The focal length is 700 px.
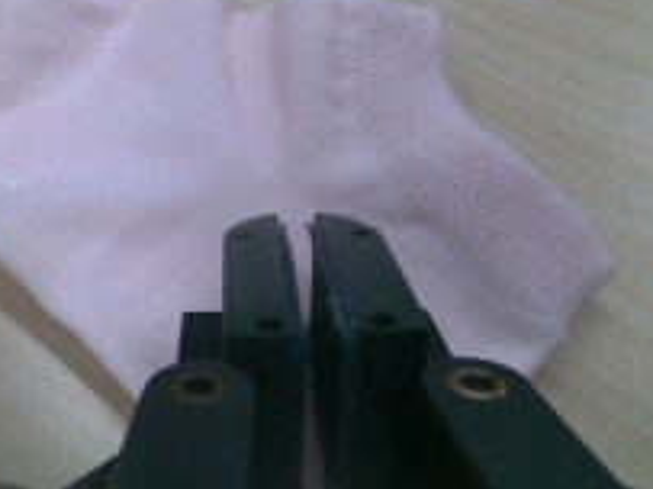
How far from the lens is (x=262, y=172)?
0.115 meters

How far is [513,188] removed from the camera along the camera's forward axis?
10.6 centimetres

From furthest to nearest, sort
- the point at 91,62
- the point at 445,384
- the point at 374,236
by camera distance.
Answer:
the point at 91,62 > the point at 374,236 > the point at 445,384

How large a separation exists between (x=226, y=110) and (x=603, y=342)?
7.4cm

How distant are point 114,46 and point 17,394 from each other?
0.075 m

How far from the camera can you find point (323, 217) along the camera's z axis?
95mm

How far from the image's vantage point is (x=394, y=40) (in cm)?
12.9

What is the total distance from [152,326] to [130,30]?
0.256 feet

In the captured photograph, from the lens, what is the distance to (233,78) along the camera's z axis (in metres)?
0.133

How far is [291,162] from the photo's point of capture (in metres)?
0.115

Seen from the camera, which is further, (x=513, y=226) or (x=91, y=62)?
(x=91, y=62)

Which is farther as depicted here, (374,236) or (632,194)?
(632,194)

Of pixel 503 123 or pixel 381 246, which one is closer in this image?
pixel 381 246

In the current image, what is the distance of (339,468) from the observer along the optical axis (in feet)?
0.256

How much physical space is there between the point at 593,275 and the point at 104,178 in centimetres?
7.5

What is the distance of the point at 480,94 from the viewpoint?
0.151 metres

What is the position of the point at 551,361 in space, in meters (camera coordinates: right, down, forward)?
(0.032, 0.017, 0.105)

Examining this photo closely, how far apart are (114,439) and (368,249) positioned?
0.050 metres

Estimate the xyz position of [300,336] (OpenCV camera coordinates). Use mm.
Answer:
(-3, 10, 74)

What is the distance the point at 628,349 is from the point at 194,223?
0.243ft

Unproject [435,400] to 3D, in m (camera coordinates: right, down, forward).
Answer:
(0.010, 0.015, 0.068)

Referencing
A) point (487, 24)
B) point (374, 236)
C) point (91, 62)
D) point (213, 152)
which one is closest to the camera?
point (374, 236)

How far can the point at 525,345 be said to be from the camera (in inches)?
3.91
